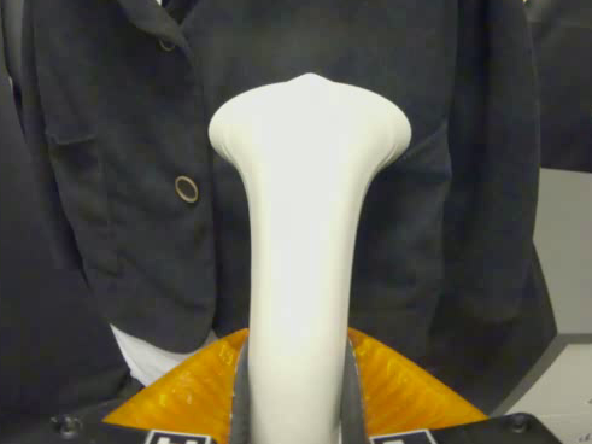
depth check: point (x=473, y=249) beyond point (x=152, y=372)? True or false? false
the depth at the garment steamer at pixel (x=300, y=257)? About 0.128 meters.
Tell me the distance between the garment steamer at pixel (x=300, y=257) and point (x=273, y=389). Approximately 0.050 meters.
What distance is point (x=554, y=176) from the camera at? 0.401 meters, roughly.
dist point (x=226, y=92) to point (x=473, y=249)? It comes to 0.227 meters.
I need to know: is point (x=273, y=389) over 0.2 meters from the camera? True or false? false
Measure point (x=152, y=372) to point (x=554, y=176), straight line. That's roughly 0.550 meters.
Looking at this photo, is point (x=13, y=109) farther from the camera than point (x=552, y=409)? True or false? true
